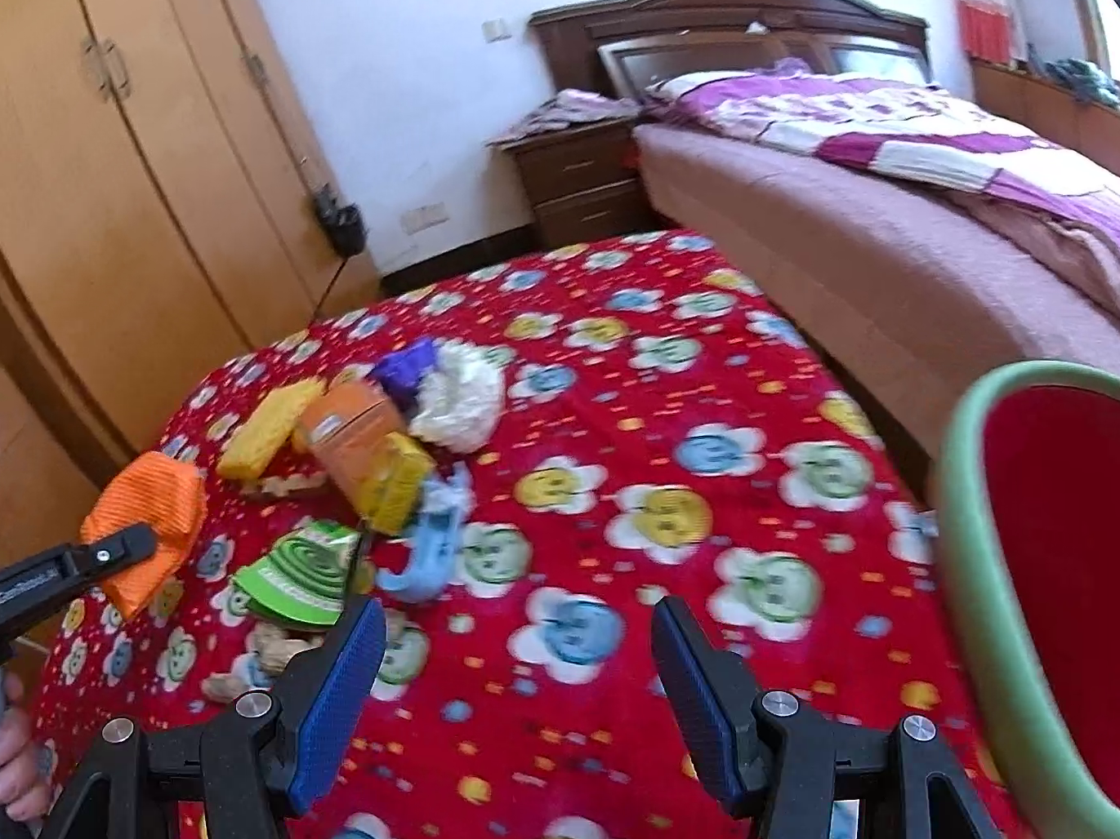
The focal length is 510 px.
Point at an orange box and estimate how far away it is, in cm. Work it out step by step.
Pixel: (345, 424)
Edges: (320, 462), (390, 401)
Size in pixels = √((390 − 320)² + (462 − 401)²) = 93 px
True size ≈ 4.5 cm
Depth = focal length × true size ÷ size in pixels = 510 × 4.5 ÷ 93 = 24.7 cm
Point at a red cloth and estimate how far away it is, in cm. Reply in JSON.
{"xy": [531, 730], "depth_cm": 15.4}
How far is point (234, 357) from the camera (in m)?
0.796
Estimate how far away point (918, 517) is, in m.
0.154
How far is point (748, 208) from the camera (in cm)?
93.3
